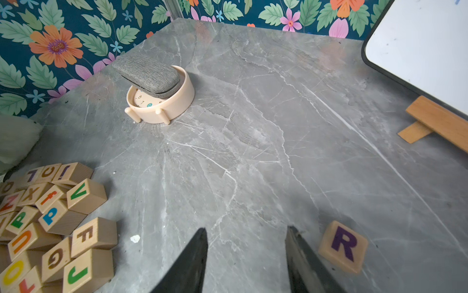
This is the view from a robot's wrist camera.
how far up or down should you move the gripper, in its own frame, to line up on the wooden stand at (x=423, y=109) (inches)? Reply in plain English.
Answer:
In end-effector coordinates, the vertical delta from the gripper's pointing axis to the wooden stand at (x=423, y=109) is 1.5 inches up.
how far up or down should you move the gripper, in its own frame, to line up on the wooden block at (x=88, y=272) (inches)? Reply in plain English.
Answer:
In end-effector coordinates, the vertical delta from the gripper's pointing axis to the wooden block at (x=88, y=272) is 3.9 inches down.
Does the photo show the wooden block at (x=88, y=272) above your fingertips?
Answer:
No.
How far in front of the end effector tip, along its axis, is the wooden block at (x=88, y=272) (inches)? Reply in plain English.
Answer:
Counting only the direction the gripper points, the wooden block at (x=88, y=272) is ahead of the jaw tips by 1.3 inches.
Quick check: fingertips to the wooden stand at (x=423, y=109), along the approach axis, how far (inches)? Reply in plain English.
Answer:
The forward distance from the fingertips along the approach axis to the wooden stand at (x=423, y=109) is 4.6 inches.
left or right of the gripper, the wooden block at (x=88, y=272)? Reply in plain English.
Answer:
To bring the tool in line with the wooden block at (x=88, y=272), nudge it left.
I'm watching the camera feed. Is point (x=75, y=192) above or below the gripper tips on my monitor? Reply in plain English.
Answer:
Point (x=75, y=192) appears above the gripper tips in the picture.
